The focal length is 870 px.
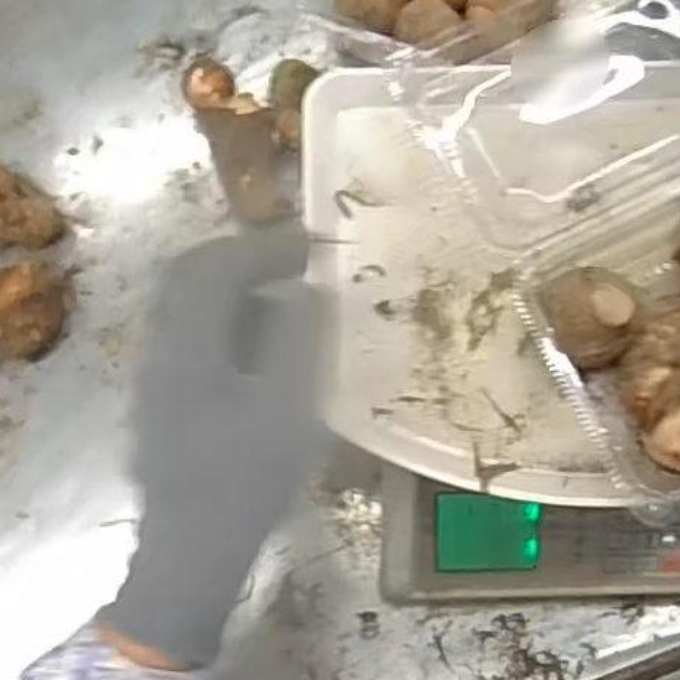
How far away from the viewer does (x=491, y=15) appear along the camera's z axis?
57.9 cm

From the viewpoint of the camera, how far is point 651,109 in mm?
459

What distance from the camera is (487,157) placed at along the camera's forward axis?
1.594 feet

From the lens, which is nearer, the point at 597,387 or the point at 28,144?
the point at 597,387

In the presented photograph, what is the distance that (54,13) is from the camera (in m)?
0.653

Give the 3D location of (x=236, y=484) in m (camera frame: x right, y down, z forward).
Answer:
(-0.038, 0.055, 0.328)

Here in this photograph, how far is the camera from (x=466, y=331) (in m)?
0.446

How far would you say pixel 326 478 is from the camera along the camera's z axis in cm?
53.1

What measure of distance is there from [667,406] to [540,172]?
0.166 meters

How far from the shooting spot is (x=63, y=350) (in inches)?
22.62

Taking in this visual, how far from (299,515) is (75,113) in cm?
32.7

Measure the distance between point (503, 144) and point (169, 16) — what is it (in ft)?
0.970

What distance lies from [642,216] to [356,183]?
0.494 feet

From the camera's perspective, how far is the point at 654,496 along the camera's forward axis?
0.368 meters

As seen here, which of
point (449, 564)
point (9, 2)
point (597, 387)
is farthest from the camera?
point (9, 2)

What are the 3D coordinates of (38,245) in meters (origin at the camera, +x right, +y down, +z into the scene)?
(-0.196, -0.061, 0.583)

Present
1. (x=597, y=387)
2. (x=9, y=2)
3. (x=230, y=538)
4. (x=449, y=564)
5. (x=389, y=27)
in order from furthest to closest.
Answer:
(x=9, y=2)
(x=389, y=27)
(x=449, y=564)
(x=597, y=387)
(x=230, y=538)

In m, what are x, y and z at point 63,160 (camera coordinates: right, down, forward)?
(-0.190, -0.123, 0.618)

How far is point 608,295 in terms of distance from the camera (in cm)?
37.7

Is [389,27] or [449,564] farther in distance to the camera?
[389,27]

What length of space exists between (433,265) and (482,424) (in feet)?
0.288

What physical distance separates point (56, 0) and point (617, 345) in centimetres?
49.2
